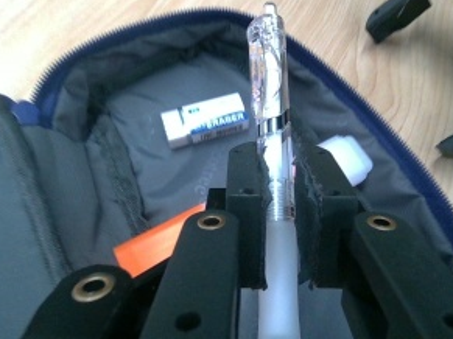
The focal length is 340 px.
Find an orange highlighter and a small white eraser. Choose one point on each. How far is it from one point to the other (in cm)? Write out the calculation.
Orange highlighter: pixel (147, 251), depth: about 13.1 cm
Small white eraser: pixel (341, 145), depth: about 16.2 cm
Difference across the image: about 9.4 cm
Depth difference = 16.2 - 13.1 = 3.1 cm
Straight-line distance = sqrt(difference across the image^2 + depth difference^2) = sqrt(9.4^2 + 3.1^2) = 9.9 cm
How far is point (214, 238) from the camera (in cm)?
7.2
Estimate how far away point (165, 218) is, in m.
0.160
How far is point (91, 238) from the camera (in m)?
0.138
